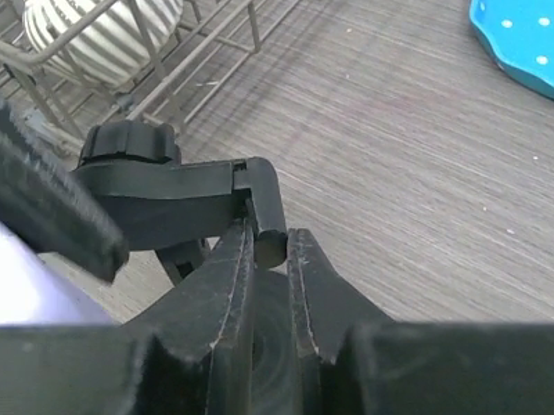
Weighing the surface at (349, 145) against the surface at (46, 119) for camera distance, the nearer is the surface at (46, 119).
Measured from the camera, the surface at (301, 205) is 0.375 m away.
The vector from the surface at (349, 145) to the surface at (273, 108) has a length of 0.070 m.
The distance from the camera to the surface at (414, 91) is 0.416 m.
